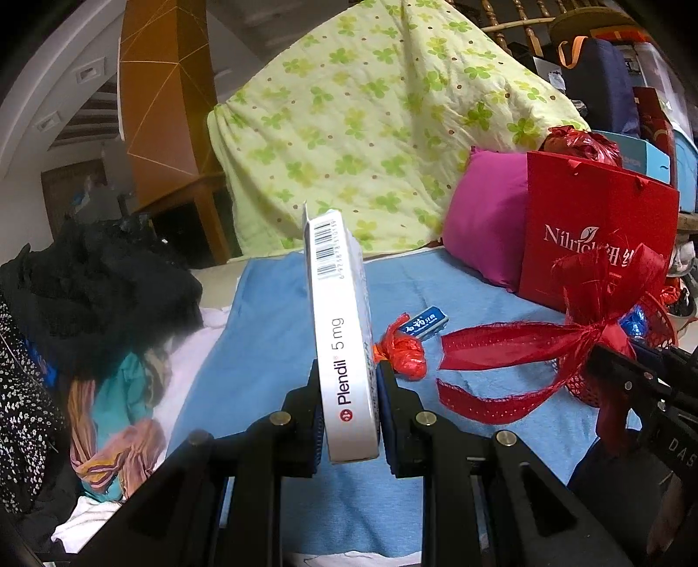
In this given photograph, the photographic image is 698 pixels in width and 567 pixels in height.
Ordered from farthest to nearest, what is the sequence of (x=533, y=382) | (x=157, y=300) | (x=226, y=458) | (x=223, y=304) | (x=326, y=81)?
(x=326, y=81), (x=223, y=304), (x=157, y=300), (x=533, y=382), (x=226, y=458)

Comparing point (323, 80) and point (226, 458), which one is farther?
point (323, 80)

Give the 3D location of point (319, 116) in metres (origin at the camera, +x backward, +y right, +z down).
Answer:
(-0.935, -0.121, -0.771)

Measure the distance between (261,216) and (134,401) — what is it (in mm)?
919

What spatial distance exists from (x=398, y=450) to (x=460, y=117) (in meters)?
0.971

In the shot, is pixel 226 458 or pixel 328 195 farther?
pixel 328 195

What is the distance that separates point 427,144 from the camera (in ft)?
2.895

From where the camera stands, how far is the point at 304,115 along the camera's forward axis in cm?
93.3

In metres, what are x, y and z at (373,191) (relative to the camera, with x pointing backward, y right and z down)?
(-1.036, 0.107, -0.441)

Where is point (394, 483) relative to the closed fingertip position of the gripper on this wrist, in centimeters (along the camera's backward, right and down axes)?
(-13.2, 5.7, 19.0)

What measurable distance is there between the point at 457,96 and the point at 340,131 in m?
0.510

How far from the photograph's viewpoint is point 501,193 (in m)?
0.540

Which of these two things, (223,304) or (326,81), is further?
(326,81)

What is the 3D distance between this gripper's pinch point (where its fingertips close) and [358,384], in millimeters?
49

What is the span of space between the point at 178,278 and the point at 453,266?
0.842 meters

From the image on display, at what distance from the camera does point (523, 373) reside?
1.152ft

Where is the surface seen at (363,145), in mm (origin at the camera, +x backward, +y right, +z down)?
(-986, 67, -638)

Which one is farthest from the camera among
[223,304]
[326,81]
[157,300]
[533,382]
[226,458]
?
[326,81]

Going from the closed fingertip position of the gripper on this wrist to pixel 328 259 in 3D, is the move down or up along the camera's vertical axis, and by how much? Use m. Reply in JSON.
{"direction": "up", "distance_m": 0.050}

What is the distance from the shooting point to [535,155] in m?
0.342

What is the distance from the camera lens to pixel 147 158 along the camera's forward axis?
0.794m

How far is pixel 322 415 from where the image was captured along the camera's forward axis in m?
0.081

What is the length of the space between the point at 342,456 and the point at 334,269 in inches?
2.66

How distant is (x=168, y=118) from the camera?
0.723 m

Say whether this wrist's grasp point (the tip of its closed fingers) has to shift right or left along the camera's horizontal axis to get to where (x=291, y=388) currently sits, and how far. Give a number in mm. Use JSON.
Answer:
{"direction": "left", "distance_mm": 99}

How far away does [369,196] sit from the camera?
3.406 ft

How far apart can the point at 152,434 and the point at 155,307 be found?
1.107 ft
